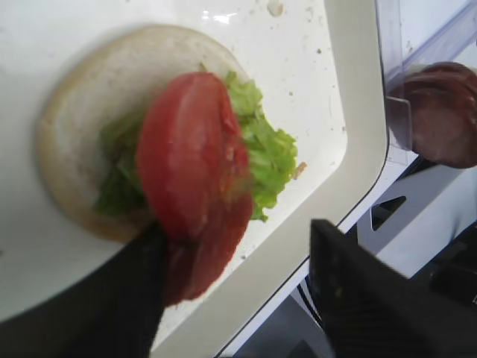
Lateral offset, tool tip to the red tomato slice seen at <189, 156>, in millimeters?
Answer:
14 millimeters to the left
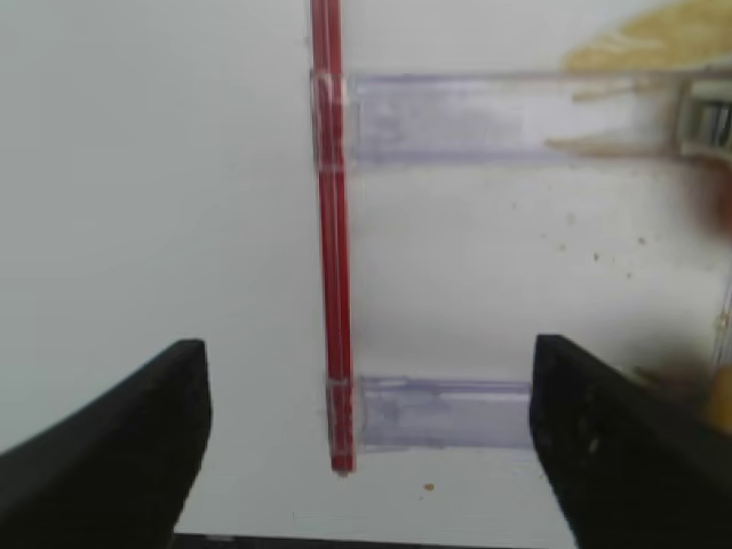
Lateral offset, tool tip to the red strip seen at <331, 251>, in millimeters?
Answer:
15 millimeters to the left
